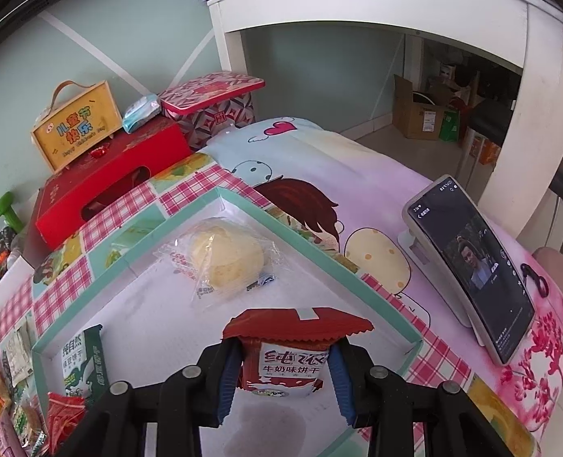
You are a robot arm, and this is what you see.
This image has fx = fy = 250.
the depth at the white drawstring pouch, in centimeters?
I can't tell, because I don't see any white drawstring pouch.
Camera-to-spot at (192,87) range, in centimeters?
47.7 cm
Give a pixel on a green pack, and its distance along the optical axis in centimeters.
(83,363), 13.6 cm
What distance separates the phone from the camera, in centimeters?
14.7 cm
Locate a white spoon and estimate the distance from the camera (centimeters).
I'd need a view that shows the white spoon, and this one doesn't.
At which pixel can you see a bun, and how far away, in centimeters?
(225,257), 17.2 cm
